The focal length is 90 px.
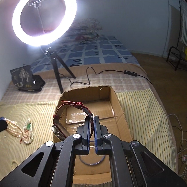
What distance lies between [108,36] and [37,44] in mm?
1254

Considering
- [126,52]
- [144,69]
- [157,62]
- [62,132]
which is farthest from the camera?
[157,62]

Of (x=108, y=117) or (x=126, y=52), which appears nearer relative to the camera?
(x=108, y=117)

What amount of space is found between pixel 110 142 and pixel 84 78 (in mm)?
378

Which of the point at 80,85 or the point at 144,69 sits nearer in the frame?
the point at 80,85

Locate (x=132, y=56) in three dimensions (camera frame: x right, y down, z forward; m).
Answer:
(0.311, -0.301, 0.616)

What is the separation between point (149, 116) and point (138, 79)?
200mm

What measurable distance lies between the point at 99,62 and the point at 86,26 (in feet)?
1.895

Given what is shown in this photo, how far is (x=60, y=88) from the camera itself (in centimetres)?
37.1

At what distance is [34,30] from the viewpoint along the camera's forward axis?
20.8 centimetres

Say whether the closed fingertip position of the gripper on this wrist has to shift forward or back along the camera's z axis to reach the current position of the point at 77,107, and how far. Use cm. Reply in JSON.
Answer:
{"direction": "back", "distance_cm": 1.8}

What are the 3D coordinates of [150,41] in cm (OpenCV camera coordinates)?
(109.4, -100.1, 122.0)

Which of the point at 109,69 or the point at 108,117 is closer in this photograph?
the point at 108,117

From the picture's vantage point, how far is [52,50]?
0.294 m

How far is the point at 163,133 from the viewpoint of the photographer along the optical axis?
198 mm

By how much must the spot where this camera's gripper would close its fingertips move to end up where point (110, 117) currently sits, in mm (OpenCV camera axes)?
(52, 36, 135)

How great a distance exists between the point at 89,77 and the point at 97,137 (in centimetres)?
36.8

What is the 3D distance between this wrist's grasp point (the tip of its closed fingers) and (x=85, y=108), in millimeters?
29

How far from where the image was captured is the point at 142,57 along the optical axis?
4.304 ft

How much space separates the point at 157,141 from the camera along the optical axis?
18.9 centimetres

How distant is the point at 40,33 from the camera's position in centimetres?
22.3

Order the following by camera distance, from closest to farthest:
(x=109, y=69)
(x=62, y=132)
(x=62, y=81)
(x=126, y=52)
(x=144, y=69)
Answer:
(x=62, y=132) < (x=62, y=81) < (x=109, y=69) < (x=126, y=52) < (x=144, y=69)

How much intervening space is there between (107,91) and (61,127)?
8.14 inches

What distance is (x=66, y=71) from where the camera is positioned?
1.593ft

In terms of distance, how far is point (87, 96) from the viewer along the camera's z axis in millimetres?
299

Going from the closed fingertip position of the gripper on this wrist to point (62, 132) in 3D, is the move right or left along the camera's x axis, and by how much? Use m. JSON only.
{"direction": "left", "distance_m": 0.041}

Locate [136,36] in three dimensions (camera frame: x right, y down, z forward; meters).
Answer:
(0.776, -1.031, 1.208)
